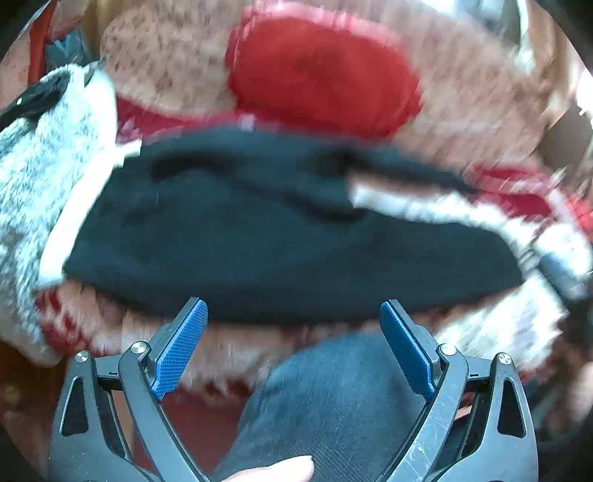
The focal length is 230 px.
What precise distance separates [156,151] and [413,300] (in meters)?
0.313

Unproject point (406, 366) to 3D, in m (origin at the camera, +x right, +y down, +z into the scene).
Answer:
(0.048, 0.052, 0.078)

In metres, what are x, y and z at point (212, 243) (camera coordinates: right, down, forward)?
(-0.066, 0.000, 0.178)

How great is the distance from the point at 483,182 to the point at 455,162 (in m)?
0.103

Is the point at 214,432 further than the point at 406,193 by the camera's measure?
No

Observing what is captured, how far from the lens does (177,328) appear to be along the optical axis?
0.274 feet

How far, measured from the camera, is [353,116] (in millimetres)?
398

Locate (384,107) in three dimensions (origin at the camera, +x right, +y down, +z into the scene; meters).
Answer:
(0.189, -0.281, 0.387)

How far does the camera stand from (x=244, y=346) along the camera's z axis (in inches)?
6.32

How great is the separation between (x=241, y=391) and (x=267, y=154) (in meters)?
0.232

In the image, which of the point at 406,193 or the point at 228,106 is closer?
the point at 406,193

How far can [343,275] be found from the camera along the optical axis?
177 millimetres

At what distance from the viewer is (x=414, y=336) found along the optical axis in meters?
0.079

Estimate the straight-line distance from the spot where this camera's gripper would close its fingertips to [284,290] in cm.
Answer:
3.5

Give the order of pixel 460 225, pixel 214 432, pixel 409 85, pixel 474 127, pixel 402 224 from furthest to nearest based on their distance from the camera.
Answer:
pixel 474 127 > pixel 409 85 > pixel 460 225 > pixel 402 224 > pixel 214 432

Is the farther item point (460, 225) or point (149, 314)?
point (460, 225)

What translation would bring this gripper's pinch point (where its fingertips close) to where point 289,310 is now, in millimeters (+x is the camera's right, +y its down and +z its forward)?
(-3, 13, 29)

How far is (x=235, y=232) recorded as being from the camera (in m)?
0.186

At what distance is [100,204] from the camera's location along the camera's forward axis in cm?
18.6

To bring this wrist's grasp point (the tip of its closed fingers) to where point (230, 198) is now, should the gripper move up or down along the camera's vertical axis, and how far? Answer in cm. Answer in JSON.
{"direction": "up", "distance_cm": 7.6}

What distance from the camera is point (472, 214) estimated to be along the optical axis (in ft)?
0.959

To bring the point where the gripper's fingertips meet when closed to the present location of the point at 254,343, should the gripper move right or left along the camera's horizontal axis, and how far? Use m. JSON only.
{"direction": "left", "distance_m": 0.030}

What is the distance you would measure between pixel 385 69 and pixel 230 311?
1.613 ft

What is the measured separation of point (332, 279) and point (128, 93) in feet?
2.004

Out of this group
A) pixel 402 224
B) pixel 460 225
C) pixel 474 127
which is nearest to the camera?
pixel 402 224

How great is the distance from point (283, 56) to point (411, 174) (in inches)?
12.45

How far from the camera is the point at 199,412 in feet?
0.502
